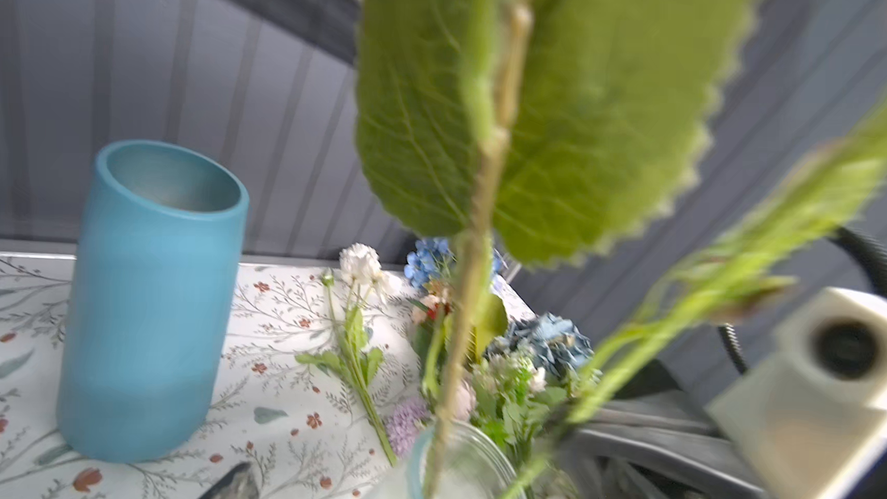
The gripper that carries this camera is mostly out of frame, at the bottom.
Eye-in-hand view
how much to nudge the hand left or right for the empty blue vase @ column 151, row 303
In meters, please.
left 0.154
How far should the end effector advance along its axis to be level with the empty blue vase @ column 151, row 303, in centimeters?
11.1
